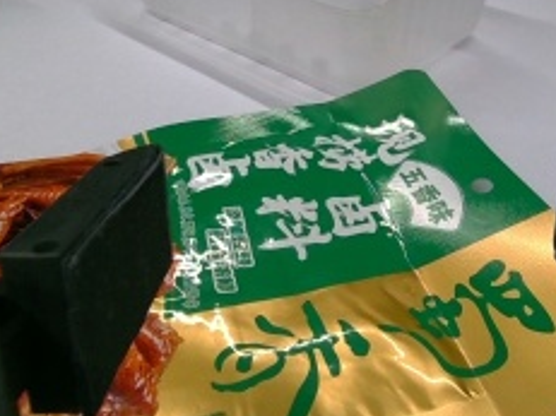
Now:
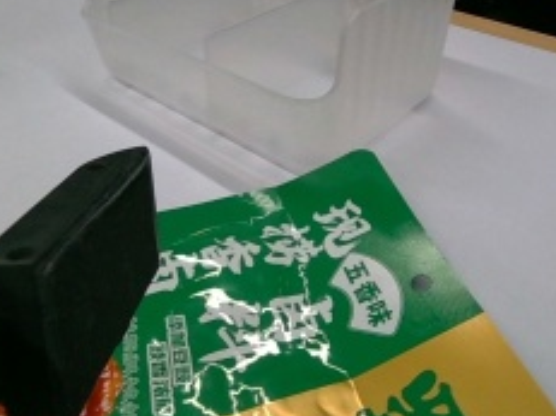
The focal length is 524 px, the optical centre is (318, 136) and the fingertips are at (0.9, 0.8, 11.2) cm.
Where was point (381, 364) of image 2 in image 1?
[446, 255]
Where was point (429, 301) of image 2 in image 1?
[493, 200]
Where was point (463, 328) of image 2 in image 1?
[530, 223]
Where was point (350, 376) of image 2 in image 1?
[414, 267]
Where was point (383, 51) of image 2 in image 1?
out of view
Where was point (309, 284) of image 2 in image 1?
[364, 187]
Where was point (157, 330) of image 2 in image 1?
[215, 218]
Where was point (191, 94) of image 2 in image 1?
[232, 22]
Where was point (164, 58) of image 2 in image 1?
out of view
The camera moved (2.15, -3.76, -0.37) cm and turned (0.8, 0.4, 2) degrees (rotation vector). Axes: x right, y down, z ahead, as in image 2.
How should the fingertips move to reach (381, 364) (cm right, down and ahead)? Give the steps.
Match in image 1: (446, 255)
Lens distortion: small
Corrected for the turn = (446, 255) rotated by (-0.8, -0.4, -2) degrees = (447, 258)
Shift in y = 258 - 364 = -106 px
Pixels from centre = 258 - 136 = 122 px
Depth = (focal length * move down - pixels from centre * move ahead) / shift = (524 * (-3.76) - 122 * (-0.37)) / (-106) = (-1970.24 - (-45.14)) / (-106) = -1925.1 / (-106) = 18.2 cm
Right of the camera = (x - centre x) * depth / focal length = (381 - 318) * 18.2 / 524 = 2.2 cm
Down from the camera = (y - centre y) * depth / focal length = (364 - 136) * 18.2 / 524 = 7.9 cm
Offset = (right, down, depth) - fingertips = (2.2, 7.9, 18.2) - (0.9, 0.8, 11.2) = (1.3, 7.1, 7.0) cm
If I closed now, would that point be between the fingertips? no
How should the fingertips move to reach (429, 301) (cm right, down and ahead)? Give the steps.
Match in image 1: (493, 200)
Lens distortion: small
Corrected for the turn = (493, 200) rotated by (-0.8, -0.4, -2) degrees = (491, 201)
Shift in y = 201 - 301 = -100 px
Pixels from centre = 201 - 136 = 65 px
Depth = (focal length * move down - pixels from centre * move ahead) / shift = (524 * (-3.76) - 65 * (-0.37)) / (-100) = (-1970.24 - (-24.05)) / (-100) = -1946.19 / (-100) = 19.5 cm
Right of the camera = (x - centre x) * depth / focal length = (429 - 318) * 19.5 / 524 = 4.1 cm
Down from the camera = (y - centre y) * depth / focal length = (301 - 136) * 19.5 / 524 = 6.1 cm
Offset = (right, down, depth) - fingertips = (4.1, 6.1, 19.5) - (0.9, 0.8, 11.2) = (3.2, 5.3, 8.3) cm
If I closed now, would that point be between the fingertips? no
